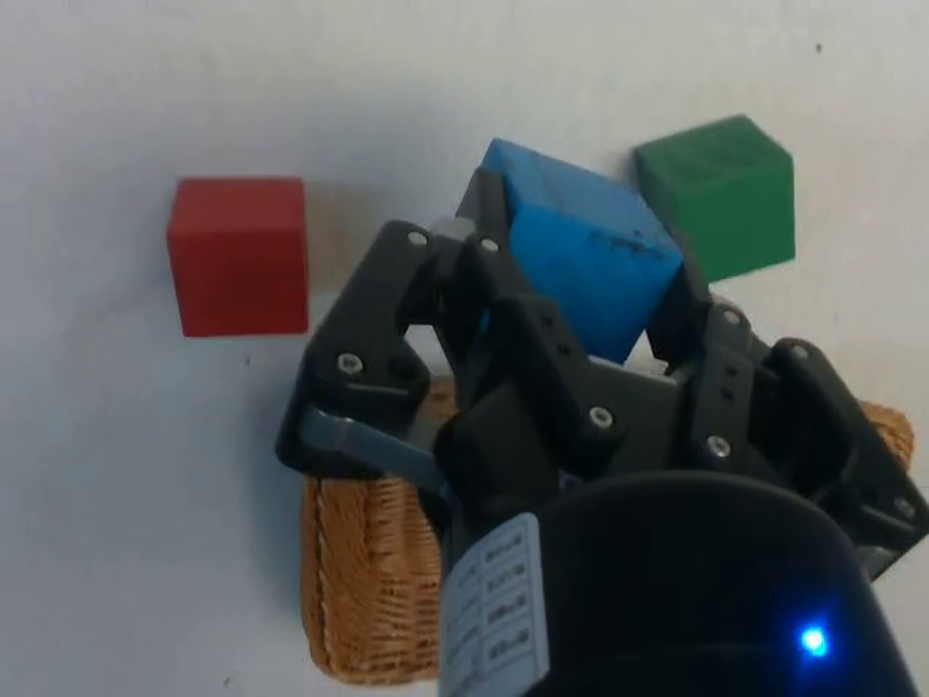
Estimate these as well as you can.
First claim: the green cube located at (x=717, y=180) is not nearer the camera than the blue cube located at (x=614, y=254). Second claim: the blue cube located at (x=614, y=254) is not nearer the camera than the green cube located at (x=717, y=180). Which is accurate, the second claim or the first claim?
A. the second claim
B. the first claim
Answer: B
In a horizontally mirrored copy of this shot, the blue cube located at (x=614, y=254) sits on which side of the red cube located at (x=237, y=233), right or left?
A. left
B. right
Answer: A
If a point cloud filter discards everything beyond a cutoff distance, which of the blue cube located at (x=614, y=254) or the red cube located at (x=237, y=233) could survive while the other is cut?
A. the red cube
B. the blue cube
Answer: B
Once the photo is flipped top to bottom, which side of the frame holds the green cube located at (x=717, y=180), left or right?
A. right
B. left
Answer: A
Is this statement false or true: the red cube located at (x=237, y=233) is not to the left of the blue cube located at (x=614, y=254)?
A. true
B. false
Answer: B
